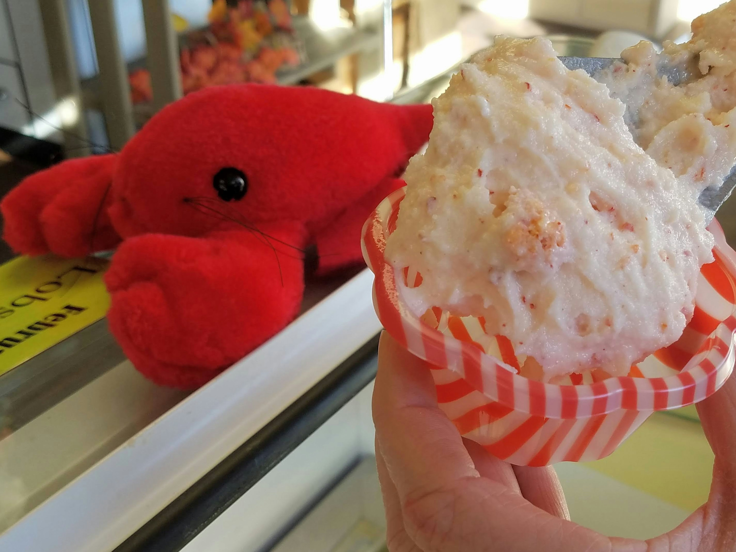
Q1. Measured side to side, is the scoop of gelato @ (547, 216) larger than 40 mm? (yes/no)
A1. Yes

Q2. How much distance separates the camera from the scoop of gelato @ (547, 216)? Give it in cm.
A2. The scoop of gelato @ (547, 216) sits about 17.8 cm away.

